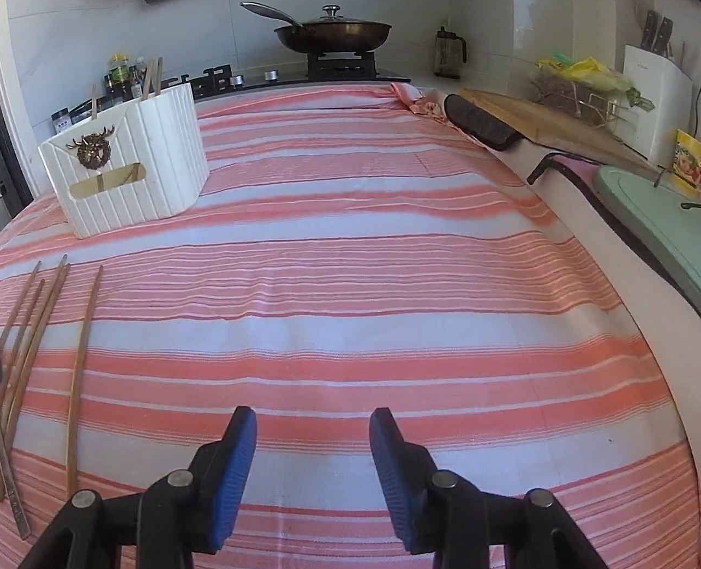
[request] Distance of point [312, 112] from the lens, in centimeters?
[reply] Judging by eye, point [312, 112] is 59 cm from the camera.
[request] Distance of point [75, 347] from the lens, in centimeters?
[reply] Judging by eye, point [75, 347] is 17 cm from the camera.
[request] Distance of point [399, 491] from the lens, in centimeters?
[reply] Judging by eye, point [399, 491] is 7 cm from the camera.
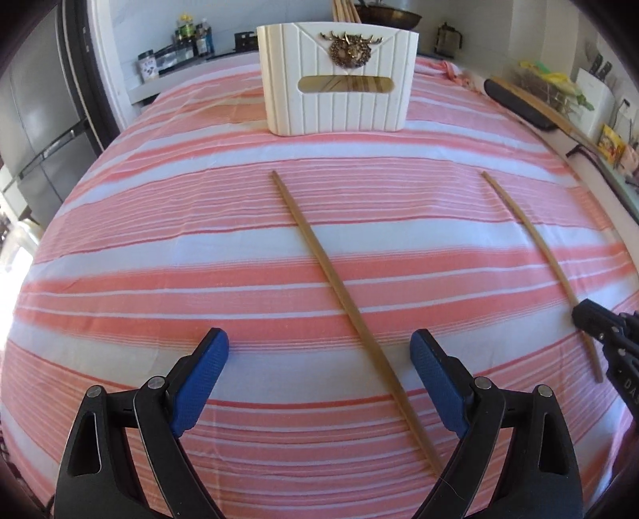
[request] Distance of point [214, 454] from the lens, in centimeters?
[reply] Judging by eye, point [214, 454] is 8 cm from the camera.
[request] Distance of point [318, 146] from the lens, in centimeters?
[reply] Judging by eye, point [318, 146] is 22 cm from the camera.
[request] Distance of point [458, 275] from the lens, in centimeters?
[reply] Judging by eye, point [458, 275] is 13 cm from the camera.
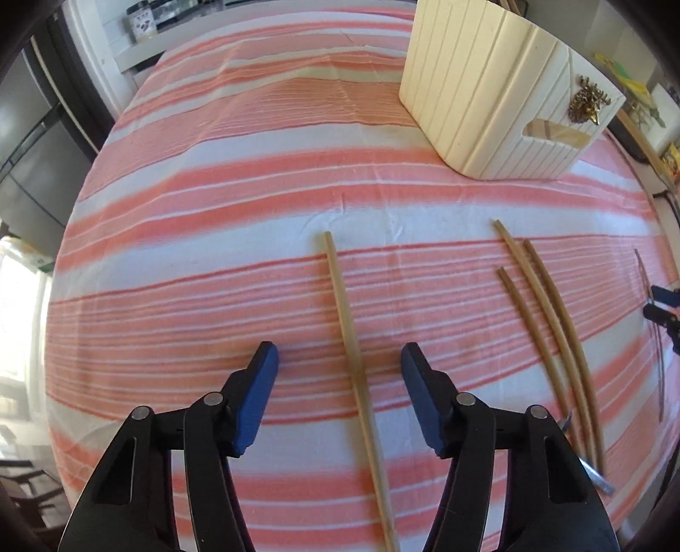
[request] Distance of point [297, 432] from the lens, in centimeters?
[reply] Judging by eye, point [297, 432] is 11 cm from the camera.
[request] Distance of point [154, 418] from the lens, in centimeters?
[reply] Judging by eye, point [154, 418] is 6 cm from the camera.
[request] Distance of point [265, 339] from the lens, in centimeters?
[reply] Judging by eye, point [265, 339] is 12 cm from the camera.
